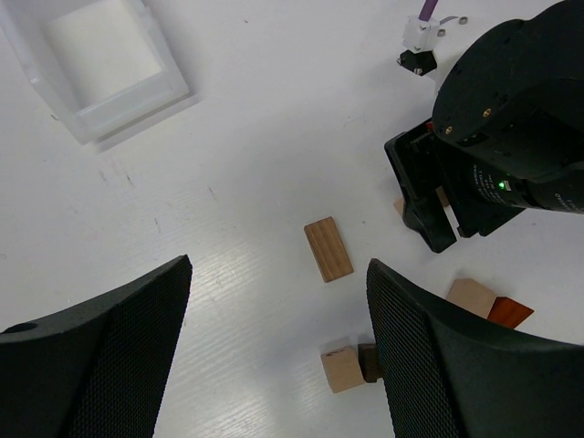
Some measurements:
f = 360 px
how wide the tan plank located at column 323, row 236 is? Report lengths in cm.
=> 3.2 centimeters
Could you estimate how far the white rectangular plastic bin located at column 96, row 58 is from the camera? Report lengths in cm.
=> 39.5 centimeters
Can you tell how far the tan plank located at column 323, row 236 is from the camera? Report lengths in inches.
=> 13.9 inches
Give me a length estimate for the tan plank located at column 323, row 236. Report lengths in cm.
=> 5.7 centimeters
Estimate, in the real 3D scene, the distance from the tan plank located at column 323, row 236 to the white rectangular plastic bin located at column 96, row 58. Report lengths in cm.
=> 32.1 centimeters
